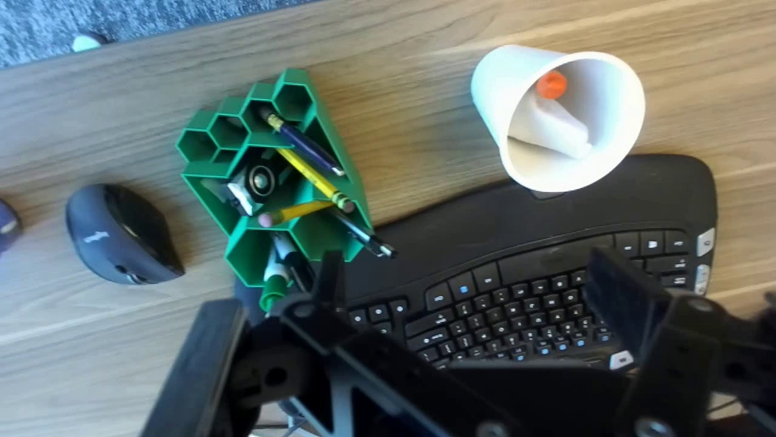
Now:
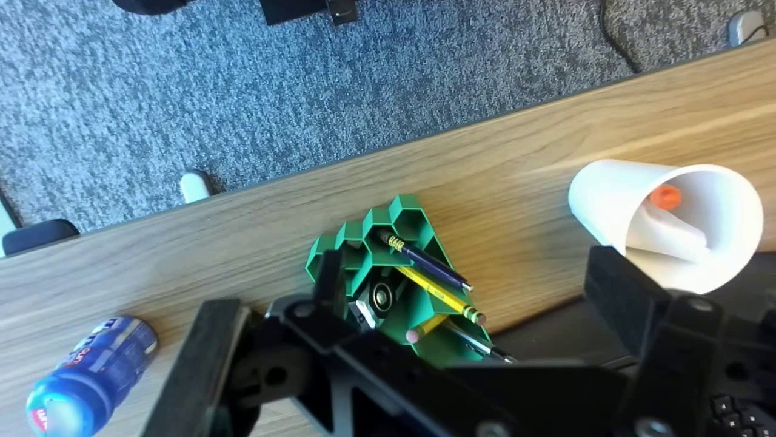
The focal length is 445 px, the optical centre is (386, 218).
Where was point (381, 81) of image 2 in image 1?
out of view
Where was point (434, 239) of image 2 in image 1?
[316, 120]
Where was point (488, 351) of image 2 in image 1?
[368, 238]
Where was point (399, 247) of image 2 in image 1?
[277, 127]
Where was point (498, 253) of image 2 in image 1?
[395, 141]
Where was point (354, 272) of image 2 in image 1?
[233, 153]
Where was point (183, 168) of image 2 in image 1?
[75, 29]
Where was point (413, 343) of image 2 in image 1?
[290, 230]
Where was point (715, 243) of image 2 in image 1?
[596, 139]
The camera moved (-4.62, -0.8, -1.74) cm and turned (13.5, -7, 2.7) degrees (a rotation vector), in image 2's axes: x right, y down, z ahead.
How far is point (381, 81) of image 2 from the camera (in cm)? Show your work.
Same point in image 1: out of view, so can't triangulate
Depth by eye: about 102.4 cm
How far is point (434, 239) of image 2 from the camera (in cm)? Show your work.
Same point in image 1: (316, 120)
Lens distortion: small
Without the rotation = (316, 120) rotated by (-13.5, 7, -2.7) degrees = (370, 229)
Parallax in x = 370 - 434 = -64 px
Pixels from centre = 370 - 386 = -16 px
Depth = (focal length * move right - pixels from centre * move ahead) / parallax = (445 * (-4.62) - (-16) * (-1.74)) / (-64) = (-2055.9 - 27.84) / (-64) = -2083.74 / (-64) = 32.6 cm
